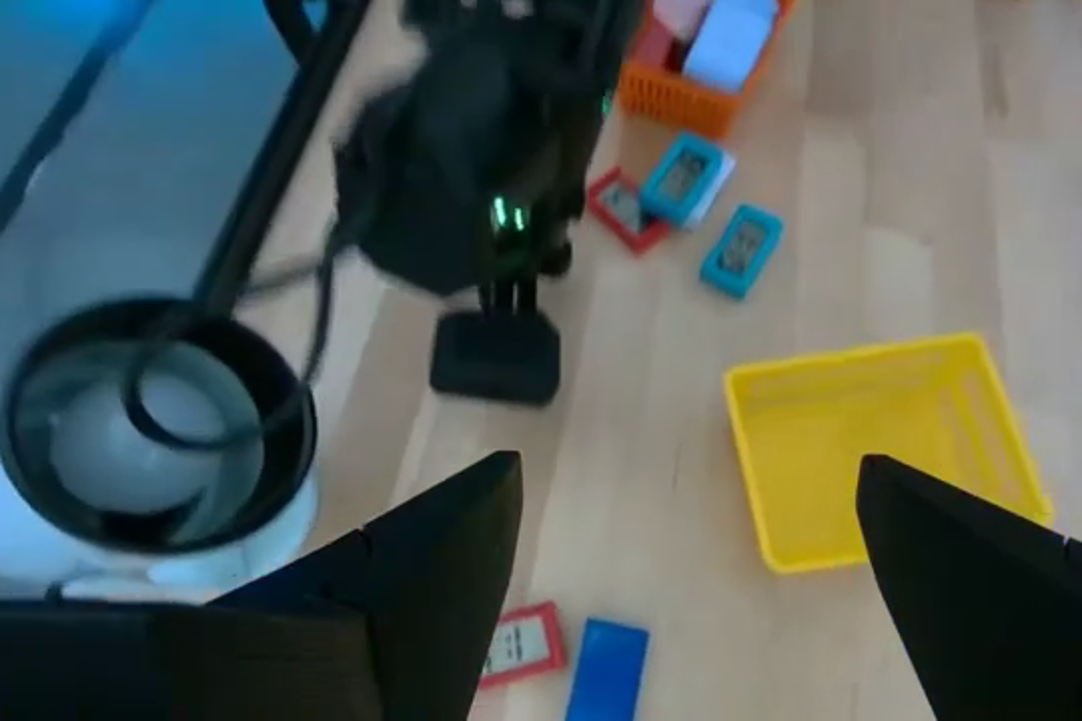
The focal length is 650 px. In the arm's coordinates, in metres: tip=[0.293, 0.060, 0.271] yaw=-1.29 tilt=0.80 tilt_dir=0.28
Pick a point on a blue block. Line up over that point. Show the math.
Blue block: at (614, 643)
Going straight down, the gripper lands at: (646, 620)
Gap right in the image: about -0.018 m
Gap up in the image: about -0.013 m
Image right, in the arm's axes = (cos(yaw), sin(yaw)) = (cos(-1.29), sin(-1.29)) = (0.277, -0.961)
Image up, in the arm's axes = (-sin(yaw), cos(yaw)) = (0.961, 0.277)
Move = gap right * image right + gap up * image up = -0.018 * (0.277, -0.961) + (-0.013) * (0.961, 0.277) = (-0.017, 0.014) m
Goal = tip + move = (0.293, 0.060) + (-0.017, 0.014) = (0.276, 0.074) m
Distance to move = sqrt((-0.017)^2 + 0.014^2) = 0.022 m
Lined up to begin with (within 0.02 m)? 0.022 >= 0.02, so no
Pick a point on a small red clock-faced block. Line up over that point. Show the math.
Small red clock-faced block: at (642, 229)
Going straight down, the gripper lands at: (646, 620)
Gap right in the image: about 0.000 m
Gap up in the image: about 0.257 m
Image right, in the arm's axes = (cos(yaw), sin(yaw)) = (cos(-1.29), sin(-1.29)) = (0.277, -0.961)
Image up, in the arm's axes = (-sin(yaw), cos(yaw)) = (0.961, 0.277)
Move = gap right * image right + gap up * image up = 0.000 * (0.277, -0.961) + 0.257 * (0.961, 0.277) = (0.247, 0.071) m
Goal = tip + move = (0.293, 0.060) + (0.247, 0.071) = (0.540, 0.131) m
Distance to move = sqrt(0.247^2 + 0.071^2) = 0.257 m
Lined up to begin with (within 0.02 m)? 0.257 >= 0.02, so no
